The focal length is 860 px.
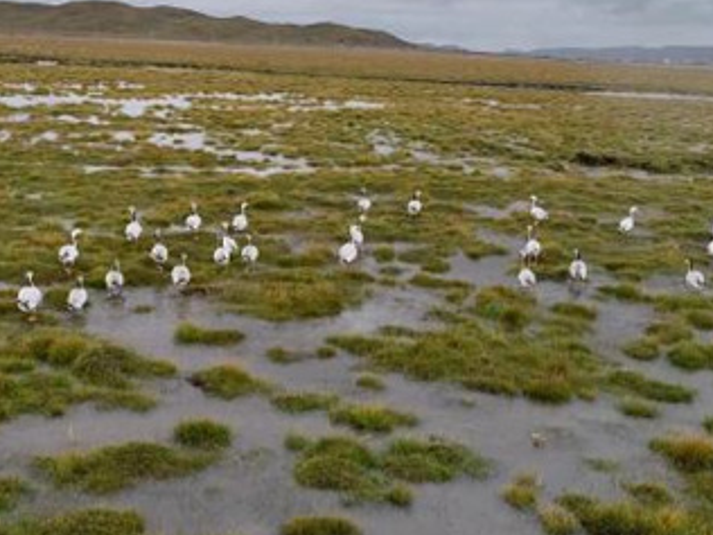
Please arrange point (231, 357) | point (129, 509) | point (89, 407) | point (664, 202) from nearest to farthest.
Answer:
point (129, 509) → point (89, 407) → point (231, 357) → point (664, 202)

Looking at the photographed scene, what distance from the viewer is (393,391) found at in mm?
15986

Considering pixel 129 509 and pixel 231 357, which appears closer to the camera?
pixel 129 509

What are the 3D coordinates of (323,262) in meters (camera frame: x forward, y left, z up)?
(24.71, 0.95, 0.11)

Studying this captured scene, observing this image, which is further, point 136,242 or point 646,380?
point 136,242

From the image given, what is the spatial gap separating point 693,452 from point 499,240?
15.4 m

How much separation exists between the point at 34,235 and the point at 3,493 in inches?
589

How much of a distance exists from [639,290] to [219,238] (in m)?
12.3

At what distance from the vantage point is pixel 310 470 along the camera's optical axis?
41.3 ft

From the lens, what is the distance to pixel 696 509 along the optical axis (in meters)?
12.1

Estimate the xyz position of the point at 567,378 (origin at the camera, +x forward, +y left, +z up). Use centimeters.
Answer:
(1670, -405, -214)

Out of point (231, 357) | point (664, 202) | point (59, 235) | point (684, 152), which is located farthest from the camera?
point (684, 152)

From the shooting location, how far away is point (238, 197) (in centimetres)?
3290

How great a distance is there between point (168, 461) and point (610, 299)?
45.6 ft

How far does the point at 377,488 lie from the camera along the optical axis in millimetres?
12279

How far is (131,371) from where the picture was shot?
16032 millimetres

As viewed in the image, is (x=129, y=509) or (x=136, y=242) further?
(x=136, y=242)

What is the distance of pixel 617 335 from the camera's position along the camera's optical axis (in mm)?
19832

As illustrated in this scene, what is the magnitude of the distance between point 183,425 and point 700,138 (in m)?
54.7

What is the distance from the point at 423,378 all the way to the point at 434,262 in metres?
8.75

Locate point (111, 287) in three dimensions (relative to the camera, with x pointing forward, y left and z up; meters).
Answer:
(20.67, 5.93, -0.50)

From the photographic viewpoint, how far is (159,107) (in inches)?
2621

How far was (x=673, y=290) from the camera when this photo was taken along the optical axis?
23.7m
